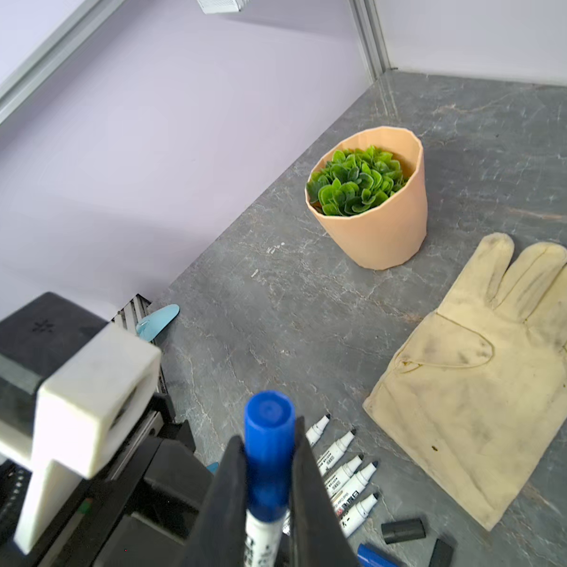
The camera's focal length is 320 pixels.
A vertical partition drawn in the image halfway between the cream glove and the blue cap at pixel (270, 408) splits the picture in two. Which part holds the cream glove: right or left?
Right.
Suppose the robot wants the cream glove dead centre in its view. Should it rotate the camera right or left?
Right.
A snug case is made for the blue cap at pixel (270, 408) and another for the cream glove. Which case should the gripper reach for to store the blue cap at pixel (270, 408), the bigger box or the smaller box?
The smaller box.
When carrying the blue cap at pixel (270, 408) past obstacles, does the arm need less clearance than with the cream glove?
Yes.
Suppose a laser rangefinder on the camera measures both. Which reflection returns later, the blue cap at pixel (270, 408) or the cream glove?
The cream glove.
